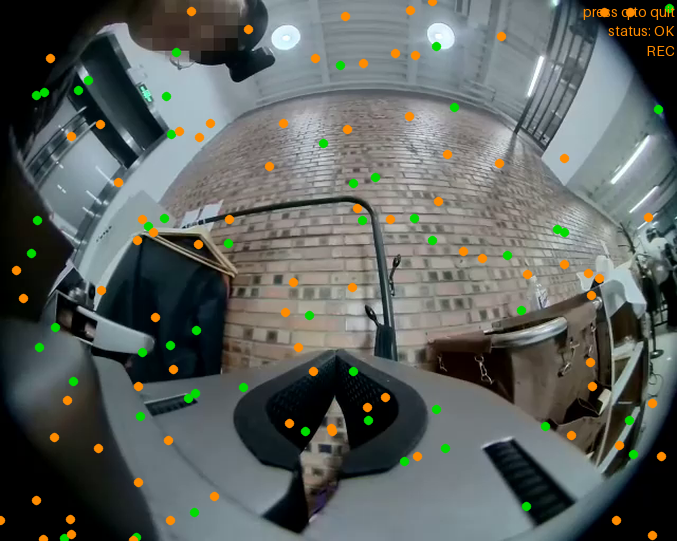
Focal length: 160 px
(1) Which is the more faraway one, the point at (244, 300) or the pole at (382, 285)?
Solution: the point at (244, 300)
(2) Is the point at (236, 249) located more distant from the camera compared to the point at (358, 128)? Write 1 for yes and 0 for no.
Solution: 0
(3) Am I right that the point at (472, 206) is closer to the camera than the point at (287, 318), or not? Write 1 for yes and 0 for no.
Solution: 0
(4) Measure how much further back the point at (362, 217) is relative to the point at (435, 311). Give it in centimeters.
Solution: about 21.6 cm
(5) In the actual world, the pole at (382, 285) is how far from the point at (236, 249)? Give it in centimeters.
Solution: about 79.5 cm
